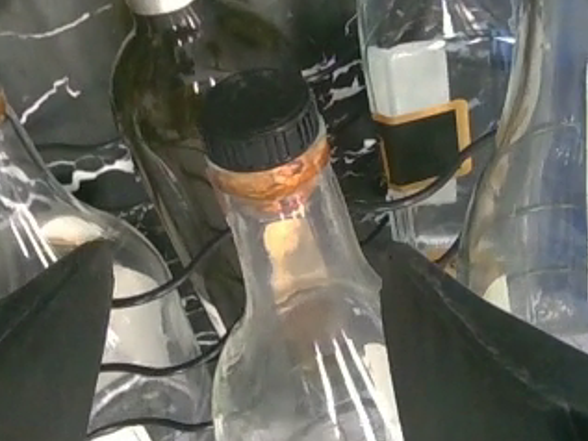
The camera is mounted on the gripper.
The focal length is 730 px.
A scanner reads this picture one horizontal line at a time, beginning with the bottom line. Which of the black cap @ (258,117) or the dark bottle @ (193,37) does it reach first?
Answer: the black cap
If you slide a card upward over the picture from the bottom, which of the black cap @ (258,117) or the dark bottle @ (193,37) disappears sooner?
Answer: the black cap
